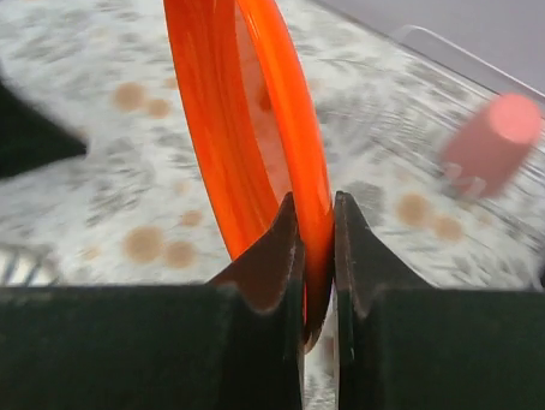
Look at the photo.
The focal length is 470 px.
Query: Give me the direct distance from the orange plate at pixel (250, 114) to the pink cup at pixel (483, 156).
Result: Between the orange plate at pixel (250, 114) and the pink cup at pixel (483, 156), the distance is 29.0 cm.
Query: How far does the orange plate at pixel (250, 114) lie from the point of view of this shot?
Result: The orange plate at pixel (250, 114) has a depth from the camera of 19.8 cm.
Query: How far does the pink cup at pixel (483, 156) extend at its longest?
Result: The longest visible dimension of the pink cup at pixel (483, 156) is 11.0 cm.
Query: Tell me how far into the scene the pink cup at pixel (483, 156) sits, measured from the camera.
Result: The pink cup at pixel (483, 156) sits 42.9 cm from the camera.
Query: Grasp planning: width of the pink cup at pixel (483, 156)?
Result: Side to side, the width of the pink cup at pixel (483, 156) is about 6.1 cm.
